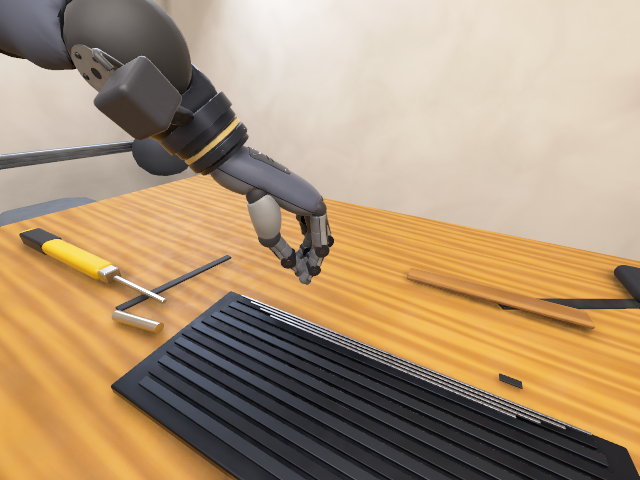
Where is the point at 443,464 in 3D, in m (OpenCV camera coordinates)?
(0.128, 0.233, 0.278)

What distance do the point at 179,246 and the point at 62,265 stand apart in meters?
0.23

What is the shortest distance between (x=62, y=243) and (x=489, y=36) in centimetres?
198.0

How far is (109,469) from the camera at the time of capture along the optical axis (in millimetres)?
280

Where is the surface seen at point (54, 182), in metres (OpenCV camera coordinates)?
(-1.807, -0.391, 1.828)

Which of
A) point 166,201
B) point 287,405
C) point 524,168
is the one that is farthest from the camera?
point 524,168

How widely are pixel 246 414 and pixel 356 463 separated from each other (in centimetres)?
13.2

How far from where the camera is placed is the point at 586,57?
1276 mm

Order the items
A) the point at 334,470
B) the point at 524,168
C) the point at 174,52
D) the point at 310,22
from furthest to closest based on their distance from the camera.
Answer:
the point at 310,22
the point at 524,168
the point at 334,470
the point at 174,52

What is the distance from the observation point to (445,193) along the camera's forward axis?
179.8 centimetres

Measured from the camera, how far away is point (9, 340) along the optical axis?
1.367 feet

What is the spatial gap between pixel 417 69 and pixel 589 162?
1.05 m

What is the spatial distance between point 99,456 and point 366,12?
6.933 feet

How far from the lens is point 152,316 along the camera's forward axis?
47.2cm

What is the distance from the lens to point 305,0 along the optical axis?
1711 millimetres

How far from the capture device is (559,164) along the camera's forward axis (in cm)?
147.7

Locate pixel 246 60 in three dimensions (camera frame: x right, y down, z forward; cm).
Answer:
(-56.2, -137.3, 205.4)

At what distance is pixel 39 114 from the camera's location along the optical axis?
1687mm

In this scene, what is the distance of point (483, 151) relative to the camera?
1609 mm

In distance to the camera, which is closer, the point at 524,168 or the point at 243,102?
the point at 524,168

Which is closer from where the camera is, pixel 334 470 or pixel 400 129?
pixel 334 470

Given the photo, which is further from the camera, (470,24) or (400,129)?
(400,129)

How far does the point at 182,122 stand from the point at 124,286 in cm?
50.1
